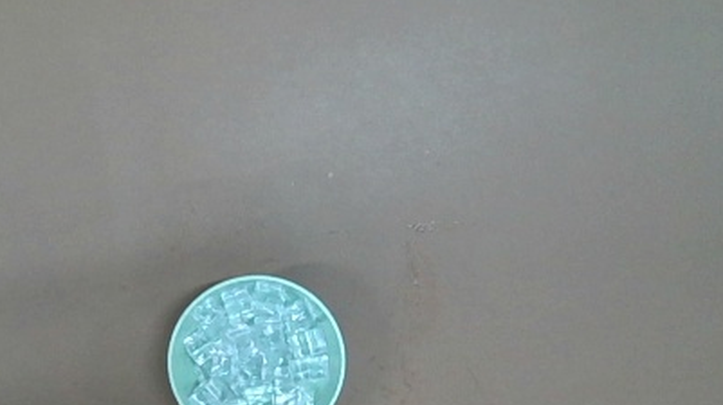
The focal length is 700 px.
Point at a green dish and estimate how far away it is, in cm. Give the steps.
Location: (177, 362)
Edges: (168, 362), (345, 362)
Span in pixels = 345 - 168 = 177 px
True span ≈ 13.5 cm
Distance from the camera = focal length × true span / span in pixels = 700 × 13.5 / 177 = 53.4 cm
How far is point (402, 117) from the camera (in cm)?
55.6
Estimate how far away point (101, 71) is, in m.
0.55
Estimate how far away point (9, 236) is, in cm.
56.2
